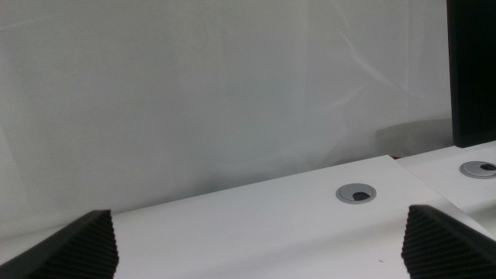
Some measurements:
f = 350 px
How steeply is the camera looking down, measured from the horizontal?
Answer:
19°
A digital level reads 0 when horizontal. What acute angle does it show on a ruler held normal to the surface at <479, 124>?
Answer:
2°
